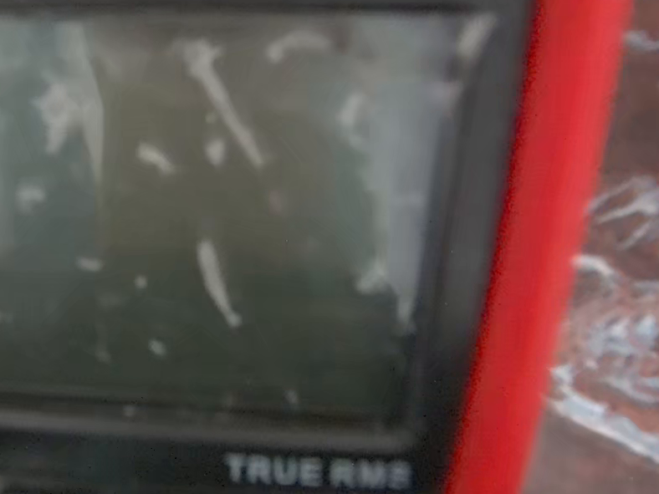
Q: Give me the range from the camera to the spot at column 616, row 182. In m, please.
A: 0.112 metres
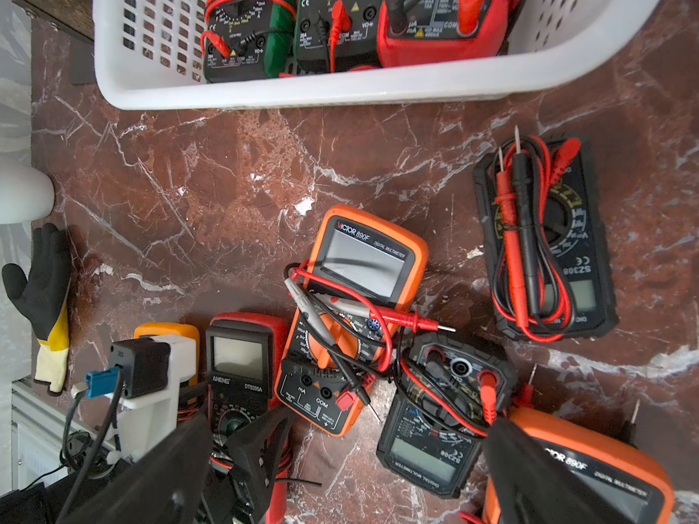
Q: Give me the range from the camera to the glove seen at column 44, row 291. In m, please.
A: 0.424 metres
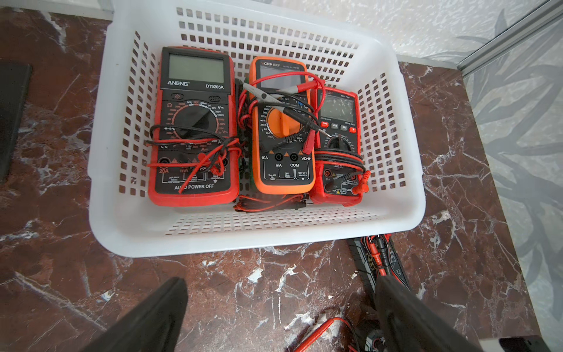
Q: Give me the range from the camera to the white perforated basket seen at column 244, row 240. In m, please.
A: 0.181 metres
